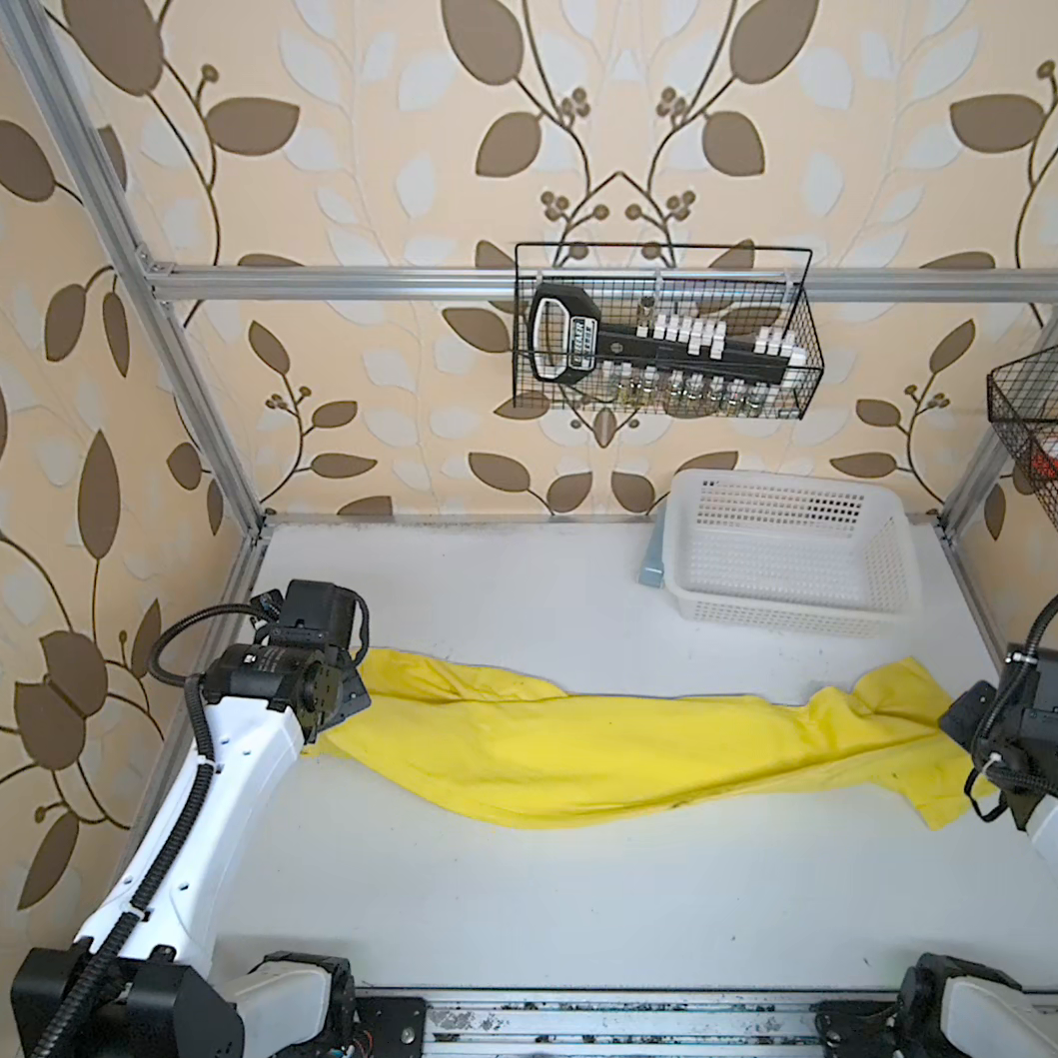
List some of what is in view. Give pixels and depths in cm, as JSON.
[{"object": "white plastic perforated basket", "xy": [821, 558], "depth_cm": 118.0}, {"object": "black tool with white sockets", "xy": [568, 343], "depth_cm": 87.2}]
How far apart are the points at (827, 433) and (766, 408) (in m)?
0.282
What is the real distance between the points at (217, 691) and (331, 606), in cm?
13.1
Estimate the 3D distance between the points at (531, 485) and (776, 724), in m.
0.543
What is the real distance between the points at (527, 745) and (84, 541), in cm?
57.2
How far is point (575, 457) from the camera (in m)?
1.168
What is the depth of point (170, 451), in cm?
104.5
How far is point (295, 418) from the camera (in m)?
1.116
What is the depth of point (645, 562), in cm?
113.0
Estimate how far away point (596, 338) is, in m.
0.858
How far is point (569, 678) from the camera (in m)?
1.020
